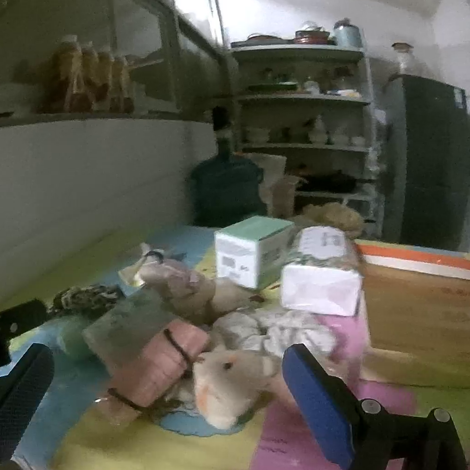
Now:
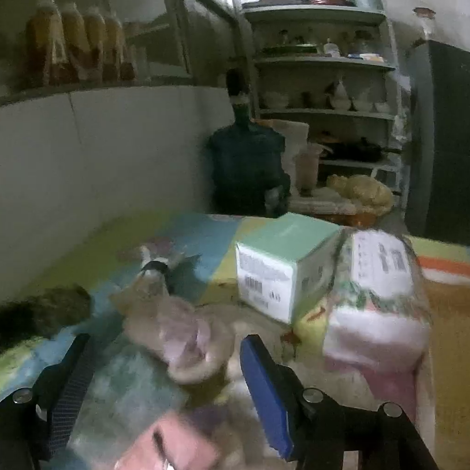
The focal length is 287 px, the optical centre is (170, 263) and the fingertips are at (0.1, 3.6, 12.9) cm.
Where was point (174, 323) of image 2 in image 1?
[174, 270]
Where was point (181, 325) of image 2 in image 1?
[179, 271]
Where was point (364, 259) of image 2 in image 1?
[309, 240]
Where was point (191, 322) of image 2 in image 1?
[186, 271]
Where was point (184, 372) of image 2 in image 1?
[182, 302]
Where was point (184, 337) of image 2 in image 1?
[181, 278]
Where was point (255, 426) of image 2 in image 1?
[234, 336]
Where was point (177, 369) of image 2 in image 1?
[177, 300]
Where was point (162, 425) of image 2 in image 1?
[170, 326]
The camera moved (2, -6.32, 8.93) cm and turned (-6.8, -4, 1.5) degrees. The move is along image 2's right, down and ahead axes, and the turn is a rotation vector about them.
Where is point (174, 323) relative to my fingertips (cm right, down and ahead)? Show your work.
Same point in image 1: (174, 270)
Lens distortion: small
With the camera's turn undone = (174, 270) rotated by (6.8, 4, -1.5) degrees = (194, 235)
Parallax in y = 235 - 323 = -88 px
Pixels from centre = 235 - 263 = -28 px
Depth = (focal length * move down - pixels from centre * move ahead) / parallax = (287 * (-6.32) - (-28) * 8.93) / (-88) = (-1813.84 - (-250.04)) / (-88) = -1563.8 / (-88) = 17.8 cm
Right of the camera = (x - centre x) * depth / focal length = (174 - 170) * 17.8 / 287 = 0.2 cm
Down from the camera = (y - centre y) * depth / focal length = (323 - 263) * 17.8 / 287 = 3.7 cm
From the fingertips = (right, down, depth) - fingertips = (0.2, 3.7, 17.8) - (0.1, 3.6, 12.9) = (0.1, 0.1, 4.9) cm
Between the fingers? no
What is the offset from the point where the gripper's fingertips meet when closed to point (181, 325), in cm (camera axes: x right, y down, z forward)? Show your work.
Same point in image 1: (179, 271)
Lens distortion: small
With the camera's turn undone = (179, 271) rotated by (6.8, 4, -1.5) degrees = (199, 236)
Parallax in y = 236 - 325 = -89 px
Pixels from centre = 236 - 263 = -27 px
Depth = (focal length * move down - pixels from centre * move ahead) / parallax = (287 * (-6.32) - (-27) * 8.93) / (-89) = (-1813.84 - (-241.11)) / (-89) = -1572.73 / (-89) = 17.7 cm
Right of the camera = (x - centre x) * depth / focal length = (181 - 170) * 17.7 / 287 = 0.7 cm
Down from the camera = (y - centre y) * depth / focal length = (325 - 263) * 17.7 / 287 = 3.8 cm
From the fingertips = (right, down, depth) - fingertips = (0.7, 3.8, 17.7) - (0.1, 3.6, 12.9) = (0.6, 0.2, 4.8) cm
Between the fingers? no
